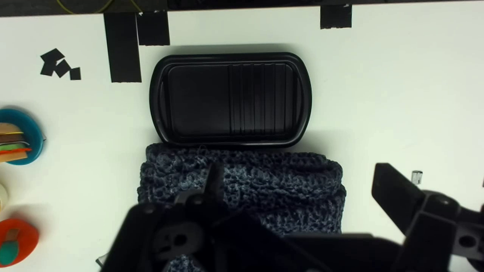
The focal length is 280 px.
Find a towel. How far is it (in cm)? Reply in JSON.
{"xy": [280, 189], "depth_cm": 41.3}
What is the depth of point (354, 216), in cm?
53.2
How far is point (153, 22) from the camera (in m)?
0.448
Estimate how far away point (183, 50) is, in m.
0.457
